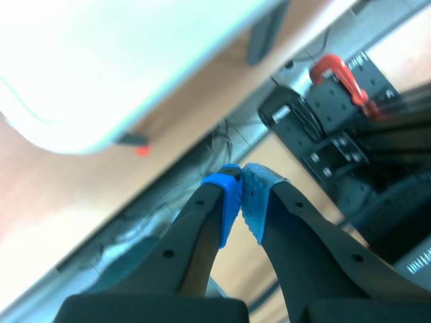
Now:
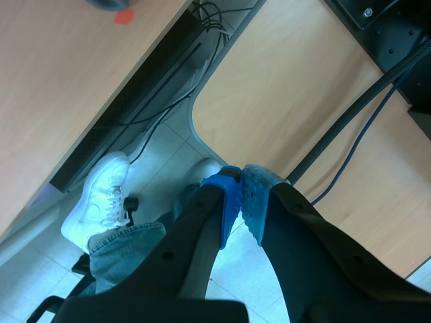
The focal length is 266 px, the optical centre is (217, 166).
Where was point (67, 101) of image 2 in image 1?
[85, 206]
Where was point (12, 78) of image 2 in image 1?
[47, 183]
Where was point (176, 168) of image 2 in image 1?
hidden
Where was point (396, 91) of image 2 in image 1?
[356, 231]
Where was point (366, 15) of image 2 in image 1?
[326, 174]
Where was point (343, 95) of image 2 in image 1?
hidden
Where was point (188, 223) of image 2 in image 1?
on the gripper
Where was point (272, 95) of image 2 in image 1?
hidden
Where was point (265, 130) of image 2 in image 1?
[244, 251]
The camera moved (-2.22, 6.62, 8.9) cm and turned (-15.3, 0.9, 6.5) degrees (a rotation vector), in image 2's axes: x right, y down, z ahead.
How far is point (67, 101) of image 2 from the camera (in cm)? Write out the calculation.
In image 1: (85, 206)
Lens distortion: small
With the camera's turn undone = (85, 206) rotated by (15.3, -0.9, -6.5) degrees = (83, 150)
Parallax in y = 150 - 101 = 49 px
Pixels from centre = 150 - 166 = -16 px
Depth = (focal length * move down - pixels from centre * move ahead) / parallax = (266 * 6.62 - (-16) * 8.9) / 49 = (1760.92 - (-142.4)) / 49 = 1903.32 / 49 = 38.8 cm
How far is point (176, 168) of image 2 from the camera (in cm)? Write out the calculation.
In image 1: hidden, so can't triangulate
Estimated depth ≈ 120.6 cm
